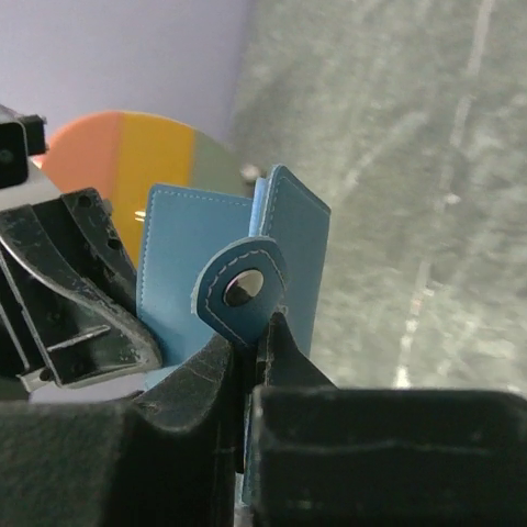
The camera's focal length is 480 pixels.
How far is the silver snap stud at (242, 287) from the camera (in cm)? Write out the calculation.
Actual span ≈ 1.2 cm
Edges: (226, 304), (260, 271)
Apparent span = √((260 − 226)² + (304 − 271)²) = 47 px
Depth = focal length × actual span / apparent span = 480 × 1.2 / 47 = 12.3 cm
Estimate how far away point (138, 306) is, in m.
0.215
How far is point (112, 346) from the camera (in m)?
0.228
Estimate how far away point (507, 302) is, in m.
0.250
